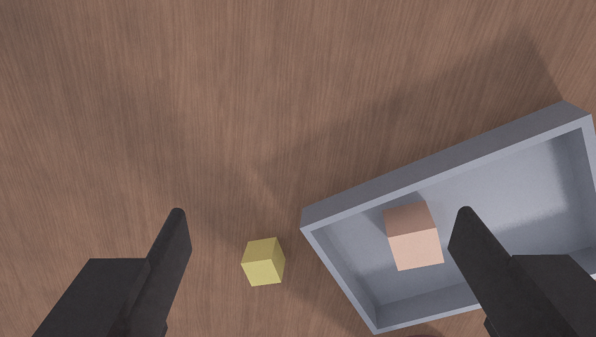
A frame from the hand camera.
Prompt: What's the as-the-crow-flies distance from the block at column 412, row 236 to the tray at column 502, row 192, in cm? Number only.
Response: 8.7

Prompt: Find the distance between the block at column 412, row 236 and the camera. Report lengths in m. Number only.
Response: 0.258

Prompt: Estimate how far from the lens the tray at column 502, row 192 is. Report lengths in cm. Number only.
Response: 27.3

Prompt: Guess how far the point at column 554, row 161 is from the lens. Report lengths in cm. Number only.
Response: 25.6

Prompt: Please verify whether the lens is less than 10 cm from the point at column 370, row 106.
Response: no

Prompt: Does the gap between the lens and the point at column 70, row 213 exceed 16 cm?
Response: yes

